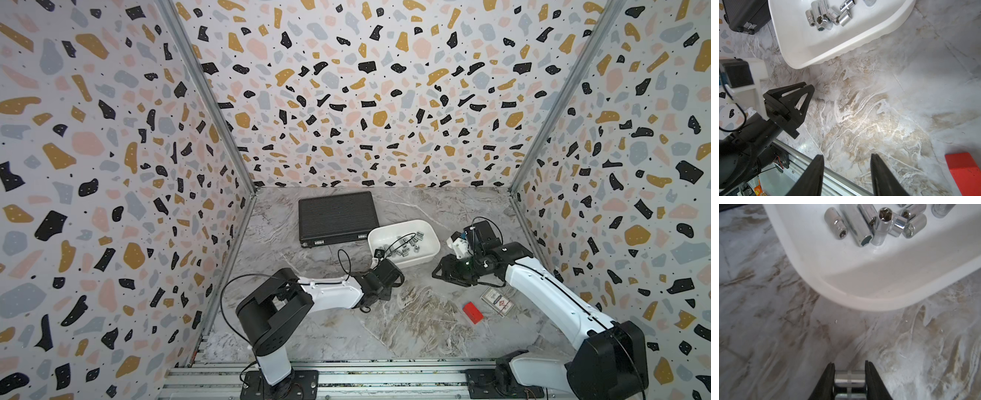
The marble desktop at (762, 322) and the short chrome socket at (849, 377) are 0.097 metres apart.
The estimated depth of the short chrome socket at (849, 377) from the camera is 0.084 metres.
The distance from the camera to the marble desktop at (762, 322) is 0.110 metres.
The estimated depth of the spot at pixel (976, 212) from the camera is 0.136 metres.
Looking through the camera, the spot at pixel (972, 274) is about 0.129 metres away.
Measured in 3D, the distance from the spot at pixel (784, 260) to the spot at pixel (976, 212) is 0.231 metres.
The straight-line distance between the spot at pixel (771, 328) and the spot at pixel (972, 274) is 0.229 metres.
